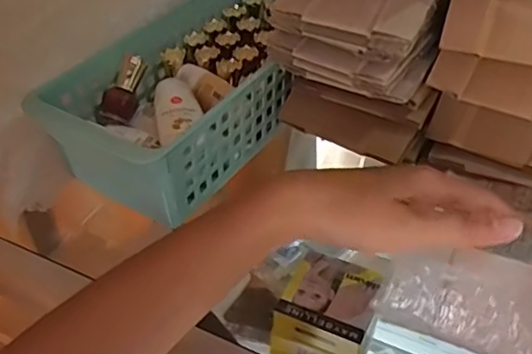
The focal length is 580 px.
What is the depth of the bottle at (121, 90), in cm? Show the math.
Edge pixels: (137, 55), (106, 125)
True size ≈ 6.4 cm
Size in pixels = √((137 − 106)² + (125 − 55)²) = 77 px
Depth = focal length × true size / size in pixels = 580 × 6.4 / 77 = 48.2 cm
